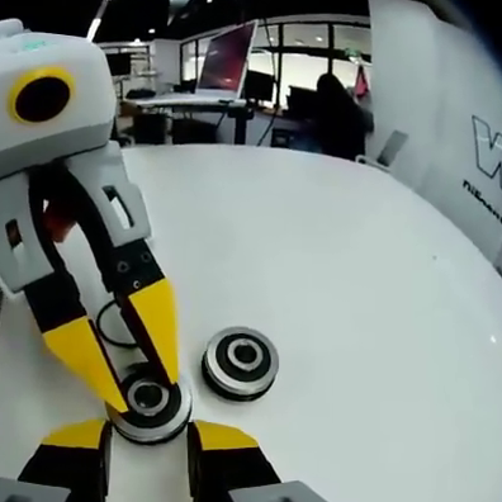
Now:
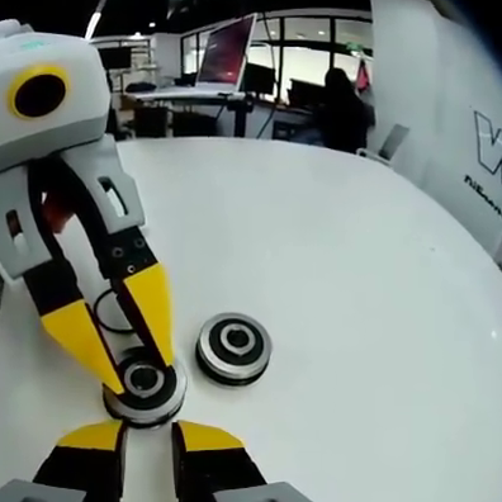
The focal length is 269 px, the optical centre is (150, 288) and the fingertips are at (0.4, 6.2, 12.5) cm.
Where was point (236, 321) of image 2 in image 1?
[243, 336]
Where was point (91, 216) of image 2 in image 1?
[95, 225]
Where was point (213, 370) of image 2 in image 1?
[220, 386]
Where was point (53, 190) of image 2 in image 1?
[55, 199]
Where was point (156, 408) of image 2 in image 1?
[161, 426]
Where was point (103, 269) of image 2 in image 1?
[106, 282]
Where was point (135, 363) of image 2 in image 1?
[138, 380]
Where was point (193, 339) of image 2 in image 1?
[199, 354]
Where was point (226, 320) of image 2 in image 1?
[233, 334]
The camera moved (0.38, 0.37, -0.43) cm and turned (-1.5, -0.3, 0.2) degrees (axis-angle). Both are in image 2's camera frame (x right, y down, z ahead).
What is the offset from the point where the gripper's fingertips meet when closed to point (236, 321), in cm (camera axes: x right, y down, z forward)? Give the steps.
Match in image 1: (243, 336)
Lens distortion: small
Corrected for the turn = (243, 336) rotated by (1.5, 0.3, -0.2) degrees = (244, 329)
Parallax in x = 244 - 236 = 8 px, too small to triangulate
Estimated depth ≈ 14.8 cm
Right of the camera ≈ 5.0 cm
Down from the camera ≈ 1.9 cm
Offset = (right, down, depth) - fingertips = (5.0, 1.9, 14.8) - (0.4, 6.2, 12.5) = (4.6, -4.3, 2.3) cm
Would closing now pinch that exact spot? no
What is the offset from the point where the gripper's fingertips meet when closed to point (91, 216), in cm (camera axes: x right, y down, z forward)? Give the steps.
Match in image 1: (95, 225)
Lens distortion: small
Corrected for the turn = (95, 225) rotated by (1.5, 0.3, -0.2) degrees = (96, 218)
Parallax in x = 96 - 91 = 5 px, too small to triangulate
Estimated depth ≈ 13.1 cm
Right of the camera ≈ -3.0 cm
Down from the camera ≈ -3.7 cm
Offset = (right, down, depth) - fingertips = (-3.0, -3.7, 13.1) - (0.4, 6.2, 12.5) = (-3.4, -9.9, 0.6) cm
Would closing now pinch that exact spot? no
